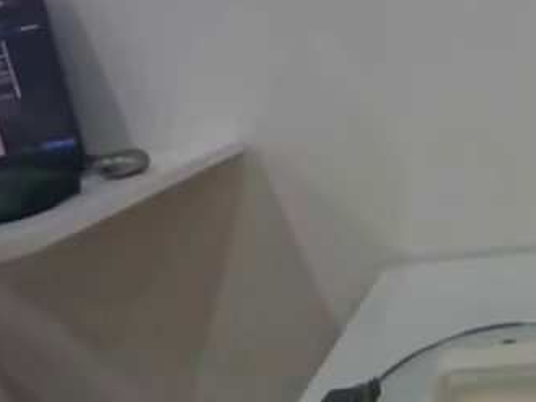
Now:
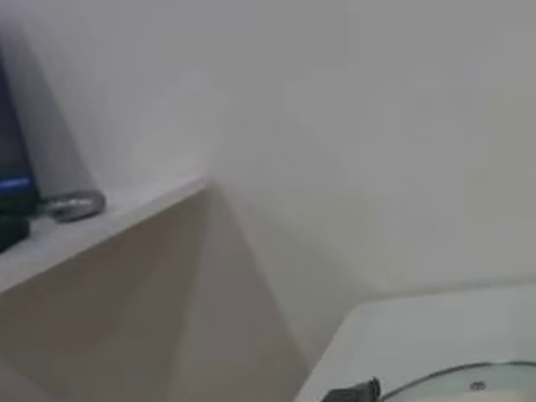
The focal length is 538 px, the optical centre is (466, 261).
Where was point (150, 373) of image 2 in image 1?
[187, 332]
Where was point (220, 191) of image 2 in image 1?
[256, 154]
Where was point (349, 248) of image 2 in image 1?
[381, 212]
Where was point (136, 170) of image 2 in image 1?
[175, 133]
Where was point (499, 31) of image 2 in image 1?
out of view
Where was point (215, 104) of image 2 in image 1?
[253, 68]
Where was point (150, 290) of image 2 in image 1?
[188, 251]
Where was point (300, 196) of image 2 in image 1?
[334, 160]
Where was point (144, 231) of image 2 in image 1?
[182, 194]
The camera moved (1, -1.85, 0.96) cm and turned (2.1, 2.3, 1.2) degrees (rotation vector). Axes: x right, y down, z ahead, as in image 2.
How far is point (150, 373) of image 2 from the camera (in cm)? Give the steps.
Match in image 1: (187, 332)
Lens distortion: small
With the camera's turn undone = (187, 332) rotated by (-2.1, -2.3, -1.2) degrees = (159, 360)
Shift in y = 360 − 373 = -13 px
Pixels from centre = 360 − 261 = 99 px
Depth = (focal length × move down − pixels from centre × move ahead) ÷ shift = (538 × (-1.85) − 99 × 0.96) ÷ (-13) = (-995.3 − 95.04) ÷ (-13) = -1090.34 ÷ (-13) = 83.9 cm
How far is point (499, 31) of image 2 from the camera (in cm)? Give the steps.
Match in image 1: out of view, so can't triangulate
Depth by eye ≈ 60.1 cm
